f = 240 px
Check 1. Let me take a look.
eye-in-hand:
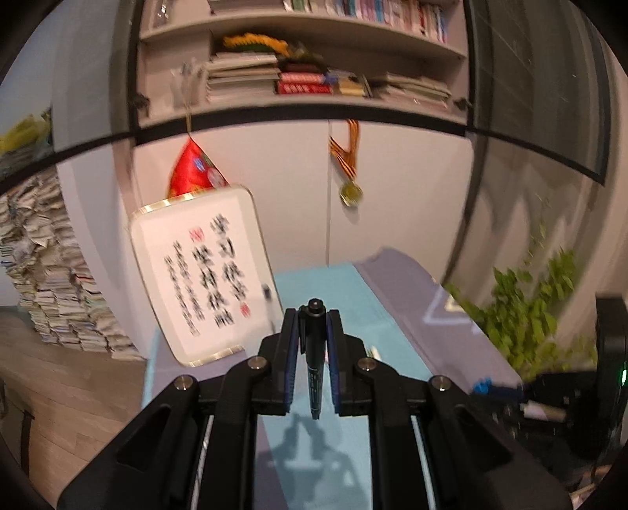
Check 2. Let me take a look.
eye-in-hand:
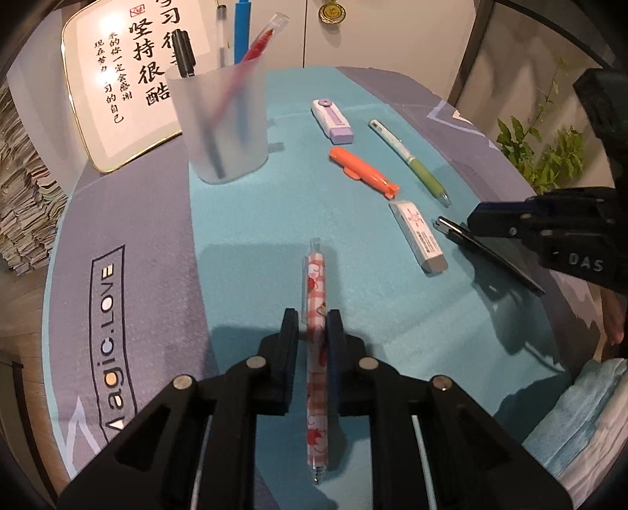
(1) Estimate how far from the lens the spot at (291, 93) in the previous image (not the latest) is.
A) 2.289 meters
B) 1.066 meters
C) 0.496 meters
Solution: C)
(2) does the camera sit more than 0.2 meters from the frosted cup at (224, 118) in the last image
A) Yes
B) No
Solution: B)
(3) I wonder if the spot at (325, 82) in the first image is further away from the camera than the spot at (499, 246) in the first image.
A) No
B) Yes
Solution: A)
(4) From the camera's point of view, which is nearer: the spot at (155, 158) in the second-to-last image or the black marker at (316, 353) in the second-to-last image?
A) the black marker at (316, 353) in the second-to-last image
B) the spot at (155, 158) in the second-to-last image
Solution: A)
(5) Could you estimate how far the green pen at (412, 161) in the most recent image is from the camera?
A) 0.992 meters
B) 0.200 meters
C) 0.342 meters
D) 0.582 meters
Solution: B)
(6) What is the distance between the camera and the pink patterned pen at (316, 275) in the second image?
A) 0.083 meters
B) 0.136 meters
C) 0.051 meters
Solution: B)
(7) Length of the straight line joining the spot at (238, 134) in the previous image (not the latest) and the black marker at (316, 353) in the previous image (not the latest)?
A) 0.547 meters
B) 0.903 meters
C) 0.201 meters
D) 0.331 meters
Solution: A)
